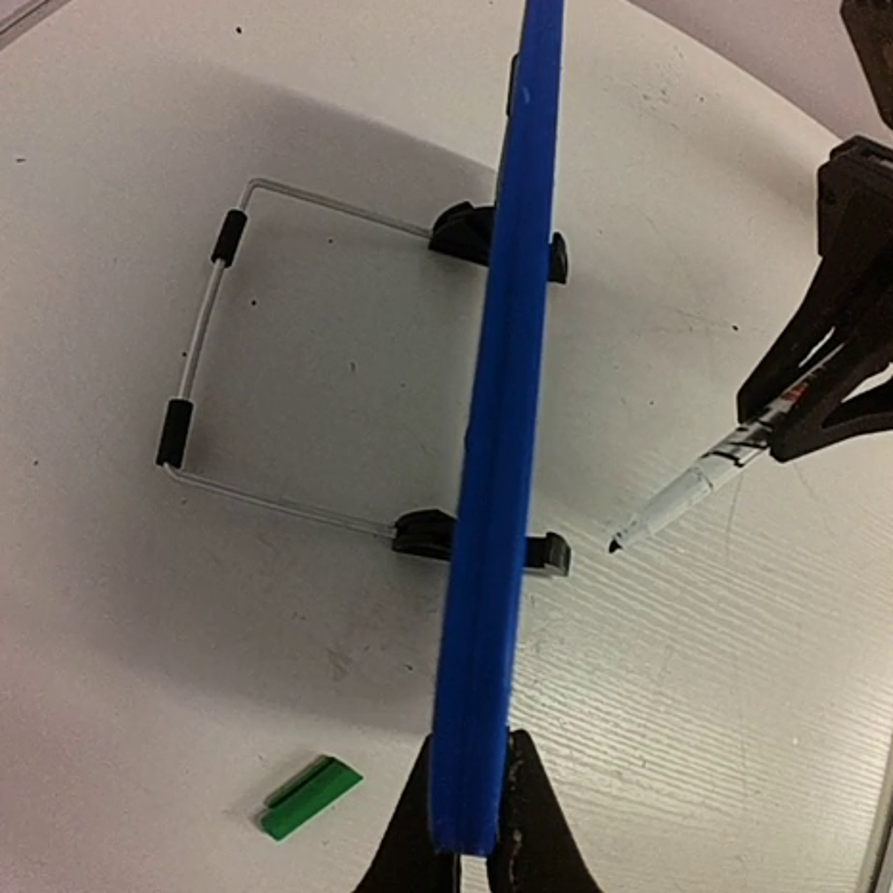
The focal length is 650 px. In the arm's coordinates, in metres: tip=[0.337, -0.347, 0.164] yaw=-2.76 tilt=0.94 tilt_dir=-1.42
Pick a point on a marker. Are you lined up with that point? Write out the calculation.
Marker: pixel (723, 462)
Spot straight below the gripper: (364, 732)
Error right in the image: about 0.075 m
Error up in the image: about 0.068 m
Image right, in the arm's axes = (cos(yaw), sin(yaw)) = (cos(-2.76), sin(-2.76)) = (-0.928, -0.372)
Image up, in the arm's axes = (-sin(yaw), cos(yaw)) = (0.372, -0.928)
Move = error right * image right + error up * image up = 0.075 * (-0.928, -0.372) + 0.068 * (0.372, -0.928) = (-0.044, -0.091) m
New position = tip + move = (0.337, -0.347) + (-0.044, -0.091) = (0.293, -0.438) m
Length of the move = sqrt((-0.044)^2 + (-0.091)^2) = 0.101 m
Lined up (within 0.02 m)? 0.101 >= 0.02, so no
